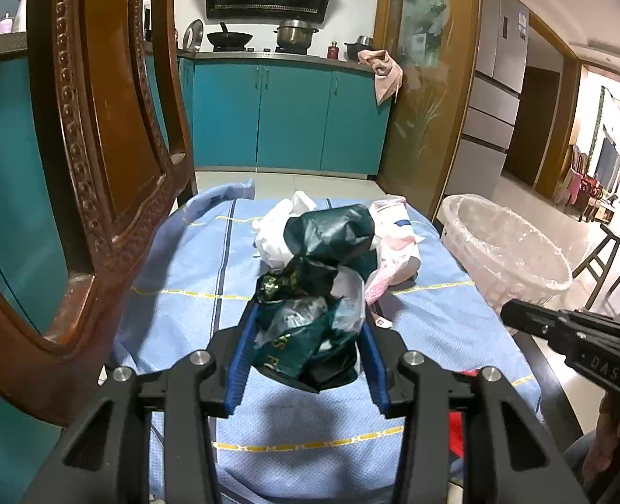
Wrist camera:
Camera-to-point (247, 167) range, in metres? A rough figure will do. 1.7 metres
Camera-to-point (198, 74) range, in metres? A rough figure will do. 1.2 metres
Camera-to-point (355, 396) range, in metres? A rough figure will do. 0.2 metres
